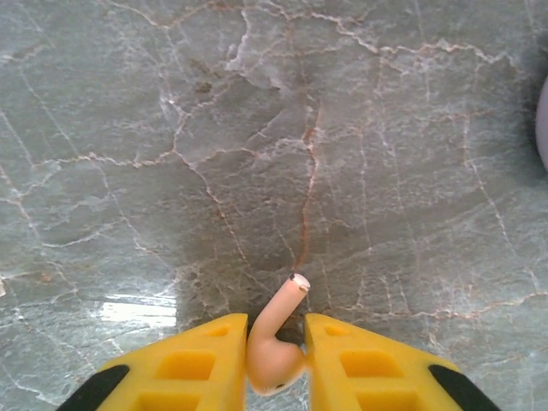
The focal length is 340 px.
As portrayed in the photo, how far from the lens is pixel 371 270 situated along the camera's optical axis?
0.298 feet

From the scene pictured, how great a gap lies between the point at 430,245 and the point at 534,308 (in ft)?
0.132

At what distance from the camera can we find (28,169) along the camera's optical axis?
7.9cm

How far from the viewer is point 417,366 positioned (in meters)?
0.063

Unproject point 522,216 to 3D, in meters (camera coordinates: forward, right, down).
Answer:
(0.089, 0.066, 0.004)

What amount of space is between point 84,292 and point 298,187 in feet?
0.207

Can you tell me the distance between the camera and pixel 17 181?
0.079 meters

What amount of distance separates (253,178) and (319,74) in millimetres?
29

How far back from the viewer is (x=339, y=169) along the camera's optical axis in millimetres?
83

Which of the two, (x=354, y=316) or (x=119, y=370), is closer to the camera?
(x=119, y=370)

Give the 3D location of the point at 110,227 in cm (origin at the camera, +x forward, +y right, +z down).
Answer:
(8.4, -4.2, 0.6)

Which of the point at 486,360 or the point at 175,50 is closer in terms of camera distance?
the point at 175,50

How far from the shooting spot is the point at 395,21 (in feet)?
0.244

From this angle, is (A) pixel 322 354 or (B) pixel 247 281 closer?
(A) pixel 322 354

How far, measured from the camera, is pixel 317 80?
7.7cm

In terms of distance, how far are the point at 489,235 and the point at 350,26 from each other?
65mm

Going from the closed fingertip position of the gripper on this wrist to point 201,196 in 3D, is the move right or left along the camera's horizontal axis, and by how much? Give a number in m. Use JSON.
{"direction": "left", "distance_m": 0.019}

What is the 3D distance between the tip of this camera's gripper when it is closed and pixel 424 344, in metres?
0.044

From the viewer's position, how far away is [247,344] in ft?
0.290

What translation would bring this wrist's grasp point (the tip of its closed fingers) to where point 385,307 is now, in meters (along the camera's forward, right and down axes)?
(0.001, 0.030, -0.005)

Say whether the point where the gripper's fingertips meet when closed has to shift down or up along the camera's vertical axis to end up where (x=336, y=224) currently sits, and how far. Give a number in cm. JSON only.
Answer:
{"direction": "up", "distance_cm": 2.9}

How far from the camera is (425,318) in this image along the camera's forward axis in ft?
0.315

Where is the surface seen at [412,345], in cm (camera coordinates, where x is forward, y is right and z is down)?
(9.8, 4.0, 4.2)

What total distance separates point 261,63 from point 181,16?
0.064 ft
